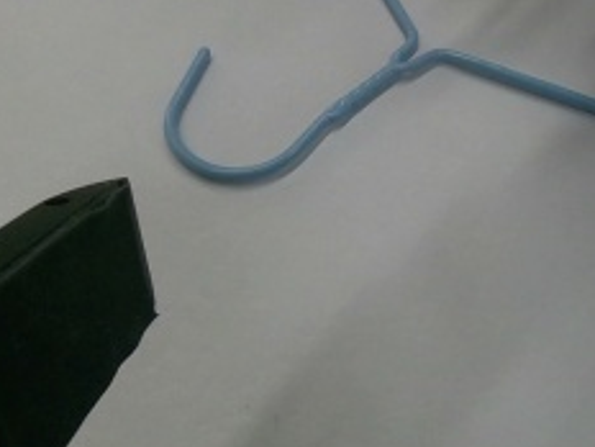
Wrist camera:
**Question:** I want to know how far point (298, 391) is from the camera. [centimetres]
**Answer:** It's roughly 14.9 cm from the lens.

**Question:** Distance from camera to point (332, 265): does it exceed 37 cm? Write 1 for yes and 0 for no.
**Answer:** 0

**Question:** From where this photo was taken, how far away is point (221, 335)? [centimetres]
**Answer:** Around 15.8 cm.

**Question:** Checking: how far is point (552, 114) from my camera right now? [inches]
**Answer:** Maybe 7.7 in.

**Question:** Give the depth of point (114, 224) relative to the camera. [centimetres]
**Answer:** Looks like 8.6 cm.

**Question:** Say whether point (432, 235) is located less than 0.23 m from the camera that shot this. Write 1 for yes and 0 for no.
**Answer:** 1

